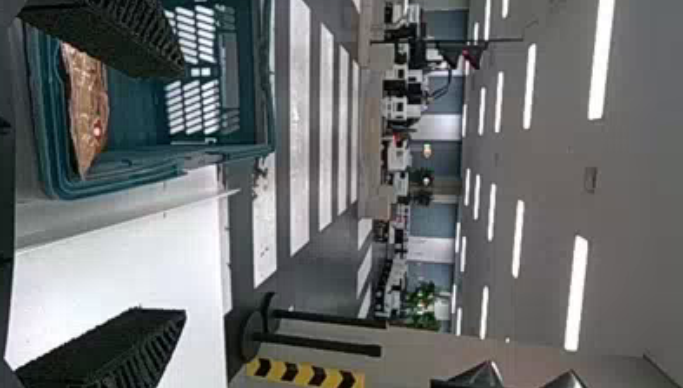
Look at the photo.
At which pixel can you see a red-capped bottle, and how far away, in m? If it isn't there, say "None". None
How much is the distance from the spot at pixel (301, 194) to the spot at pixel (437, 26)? 10.7m
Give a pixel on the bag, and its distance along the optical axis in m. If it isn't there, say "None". (89, 108), 0.2m
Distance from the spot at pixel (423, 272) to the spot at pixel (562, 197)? 8.5m
